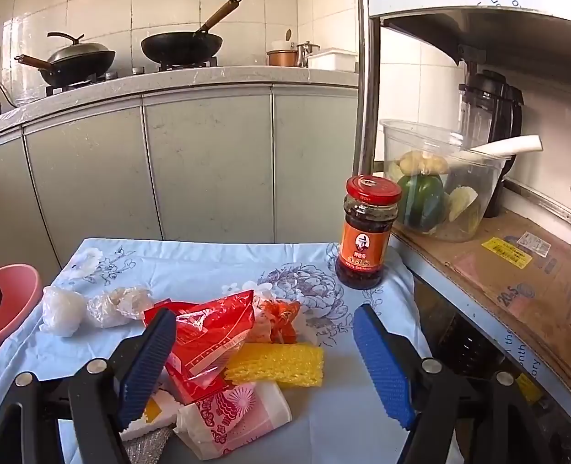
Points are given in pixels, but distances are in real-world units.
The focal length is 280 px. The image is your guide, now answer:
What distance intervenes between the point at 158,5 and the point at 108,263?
1252 millimetres

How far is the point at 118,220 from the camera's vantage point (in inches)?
30.09

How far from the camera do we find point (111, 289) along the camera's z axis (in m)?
0.334

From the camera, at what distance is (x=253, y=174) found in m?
0.892

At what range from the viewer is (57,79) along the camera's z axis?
630mm

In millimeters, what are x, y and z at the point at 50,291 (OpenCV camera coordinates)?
(-273, 70, 239)

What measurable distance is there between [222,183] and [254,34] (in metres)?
0.880

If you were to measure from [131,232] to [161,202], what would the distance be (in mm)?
140

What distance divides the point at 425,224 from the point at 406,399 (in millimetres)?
381

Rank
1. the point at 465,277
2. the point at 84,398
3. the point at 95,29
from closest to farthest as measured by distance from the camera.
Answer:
the point at 84,398 < the point at 465,277 < the point at 95,29

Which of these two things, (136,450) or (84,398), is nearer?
(84,398)

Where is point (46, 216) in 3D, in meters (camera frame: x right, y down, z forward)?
(-0.737, -0.052, 0.643)

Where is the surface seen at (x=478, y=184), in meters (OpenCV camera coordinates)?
(0.293, -0.072, 0.349)

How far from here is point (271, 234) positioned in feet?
3.359

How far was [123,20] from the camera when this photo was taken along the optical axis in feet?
2.792

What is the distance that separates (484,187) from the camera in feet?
1.143

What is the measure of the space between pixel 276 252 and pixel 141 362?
0.335m

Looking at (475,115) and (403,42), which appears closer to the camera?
(475,115)

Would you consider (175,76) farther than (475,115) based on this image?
Yes

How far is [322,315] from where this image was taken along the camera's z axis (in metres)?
0.316

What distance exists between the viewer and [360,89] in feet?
1.388

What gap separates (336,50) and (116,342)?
973mm

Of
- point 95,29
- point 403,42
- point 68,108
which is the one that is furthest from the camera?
point 95,29
